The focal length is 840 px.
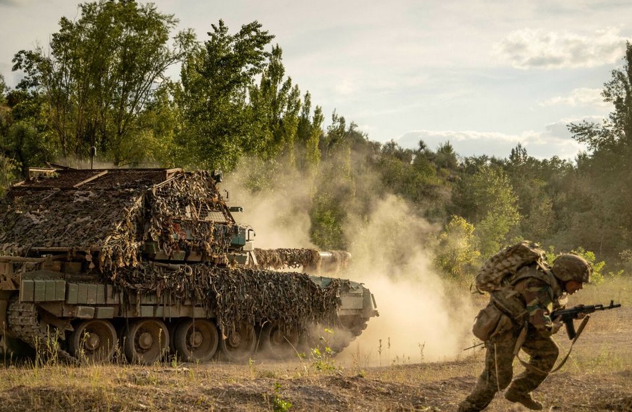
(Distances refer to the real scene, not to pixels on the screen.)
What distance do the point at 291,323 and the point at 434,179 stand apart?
41436 mm

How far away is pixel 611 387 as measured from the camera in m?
9.80

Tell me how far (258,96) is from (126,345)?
1762 centimetres

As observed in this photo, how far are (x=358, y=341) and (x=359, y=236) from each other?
11959mm

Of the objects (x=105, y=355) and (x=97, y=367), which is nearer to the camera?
(x=97, y=367)

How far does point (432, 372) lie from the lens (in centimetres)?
1202

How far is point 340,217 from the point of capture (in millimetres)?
33779

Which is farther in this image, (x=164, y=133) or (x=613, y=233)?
(x=613, y=233)

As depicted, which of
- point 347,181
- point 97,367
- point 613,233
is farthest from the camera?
point 613,233

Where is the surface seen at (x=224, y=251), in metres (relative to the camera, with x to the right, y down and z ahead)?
(-1.55, 0.77, 14.13)

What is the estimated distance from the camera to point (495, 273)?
7.70m

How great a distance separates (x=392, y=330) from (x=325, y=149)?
91.4 ft

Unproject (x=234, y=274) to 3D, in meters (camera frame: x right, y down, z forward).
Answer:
(-1.36, 1.14, 13.97)

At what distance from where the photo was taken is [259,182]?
28.3m

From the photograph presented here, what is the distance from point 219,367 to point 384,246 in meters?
16.7

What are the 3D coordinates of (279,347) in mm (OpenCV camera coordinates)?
(-673, 2598, 15315)

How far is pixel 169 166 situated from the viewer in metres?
25.5

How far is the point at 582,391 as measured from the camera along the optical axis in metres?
9.54

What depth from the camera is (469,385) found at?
10.1 meters

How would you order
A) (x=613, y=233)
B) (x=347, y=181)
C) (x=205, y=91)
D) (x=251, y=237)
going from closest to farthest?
(x=251, y=237) < (x=205, y=91) < (x=347, y=181) < (x=613, y=233)

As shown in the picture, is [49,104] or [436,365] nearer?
[436,365]

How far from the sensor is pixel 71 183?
551 inches

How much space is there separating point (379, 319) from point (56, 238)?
28.4ft
